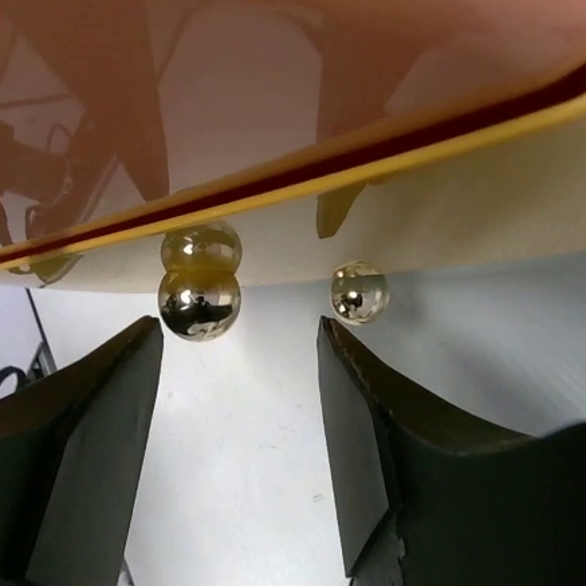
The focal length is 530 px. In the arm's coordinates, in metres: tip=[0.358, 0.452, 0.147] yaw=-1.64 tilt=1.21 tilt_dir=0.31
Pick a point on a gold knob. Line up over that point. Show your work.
Gold knob: at (200, 302)
Where the gripper would land: (239, 330)
Offset right in the picture: about 0.002 m
Offset up in the picture: about 0.006 m
Picture right, in the arm's axes = (cos(yaw), sin(yaw)) = (cos(-1.64), sin(-1.64)) = (-0.069, -0.998)
Picture up, in the arm's axes = (-sin(yaw), cos(yaw)) = (0.998, -0.069)
Move = offset right * picture right + offset up * picture up = 0.002 * (-0.069, -0.998) + 0.006 * (0.998, -0.069) = (0.006, -0.002) m
Goal = tip + move = (0.358, 0.452) + (0.006, -0.002) = (0.364, 0.450) m
Distance to move = sqrt(0.006^2 + (-0.002)^2) = 0.006 m
Lined up already (within 0.02 m)? 0.006 < 0.02, so yes
